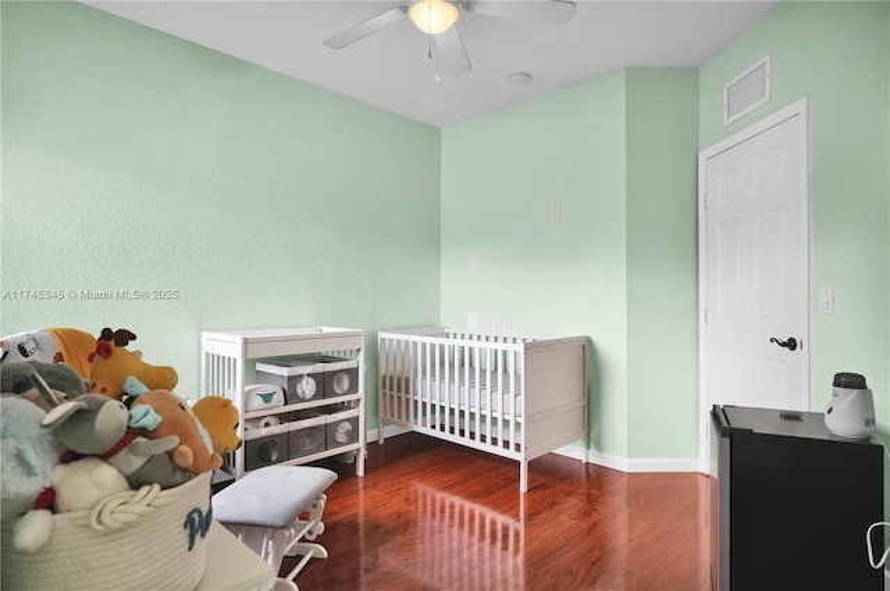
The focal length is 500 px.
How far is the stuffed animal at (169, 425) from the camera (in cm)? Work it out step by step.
Edge pixels: (146, 390), (200, 474)
Physical size ~ 13.7 cm
Apparent size = sqrt((200 - 146)**2 + (474 - 390)**2) = 100 px
Distance = focal length * physical size / apparent size = 500 * 13.7 / 100 = 68.5 cm
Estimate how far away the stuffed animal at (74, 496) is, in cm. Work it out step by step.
Edge pixels: (13, 547), (123, 475)
Physical size ~ 14.6 cm
Apparent size = sqrt((123 - 13)**2 + (547 - 475)**2) = 131 px
Distance = focal length * physical size / apparent size = 500 * 14.6 / 131 = 55.7 cm
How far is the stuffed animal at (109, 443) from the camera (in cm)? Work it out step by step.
Edge pixels: (57, 405), (191, 477)
Physical size ~ 18.1 cm
Apparent size = sqrt((191 - 57)**2 + (477 - 405)**2) = 152 px
Distance = focal length * physical size / apparent size = 500 * 18.1 / 152 = 59.5 cm
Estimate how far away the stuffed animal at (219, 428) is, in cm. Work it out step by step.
Edge pixels: (205, 396), (233, 451)
Physical size ~ 9.9 cm
Apparent size = sqrt((233 - 205)**2 + (451 - 396)**2) = 62 px
Distance = focal length * physical size / apparent size = 500 * 9.9 / 62 = 79.8 cm
